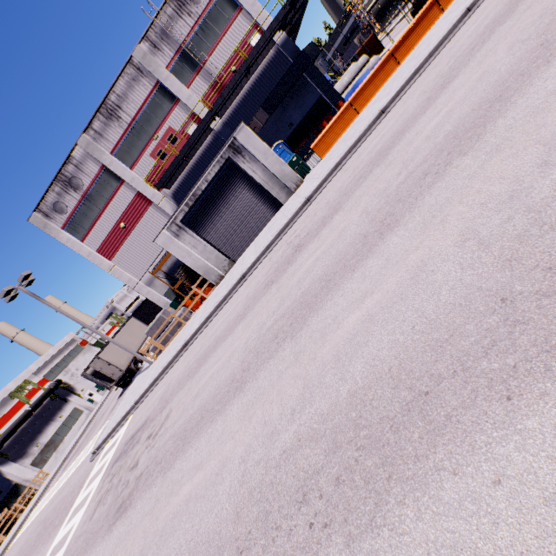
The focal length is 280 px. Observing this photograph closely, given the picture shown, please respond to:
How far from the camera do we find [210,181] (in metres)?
16.9

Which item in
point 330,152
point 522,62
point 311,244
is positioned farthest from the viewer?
point 330,152

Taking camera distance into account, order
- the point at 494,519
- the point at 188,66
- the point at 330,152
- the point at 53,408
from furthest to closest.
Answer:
the point at 53,408, the point at 188,66, the point at 330,152, the point at 494,519

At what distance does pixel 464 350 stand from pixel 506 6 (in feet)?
39.1

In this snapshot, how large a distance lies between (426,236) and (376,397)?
2.79m

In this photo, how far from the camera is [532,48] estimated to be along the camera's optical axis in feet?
18.9

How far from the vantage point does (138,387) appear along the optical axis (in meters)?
18.8

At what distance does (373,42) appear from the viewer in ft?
91.4

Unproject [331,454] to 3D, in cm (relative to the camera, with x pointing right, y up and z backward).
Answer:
(67, -220, -346)

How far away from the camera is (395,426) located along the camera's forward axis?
303 cm

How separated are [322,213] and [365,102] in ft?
33.8

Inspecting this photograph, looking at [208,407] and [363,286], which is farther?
[208,407]

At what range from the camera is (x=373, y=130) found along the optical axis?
12266 mm

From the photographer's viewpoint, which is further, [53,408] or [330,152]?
[53,408]

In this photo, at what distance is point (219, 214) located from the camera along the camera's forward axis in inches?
705

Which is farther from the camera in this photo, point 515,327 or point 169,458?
point 169,458

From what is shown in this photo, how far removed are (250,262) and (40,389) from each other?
44.3 metres

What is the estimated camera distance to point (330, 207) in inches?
403

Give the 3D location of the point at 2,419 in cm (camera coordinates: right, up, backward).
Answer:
(-3377, -1728, -3403)

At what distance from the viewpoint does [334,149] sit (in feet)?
51.2

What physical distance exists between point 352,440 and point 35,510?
3502 centimetres

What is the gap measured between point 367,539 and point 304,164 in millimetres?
18031

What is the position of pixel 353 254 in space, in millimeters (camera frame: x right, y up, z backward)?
(1734, 551, -6414)
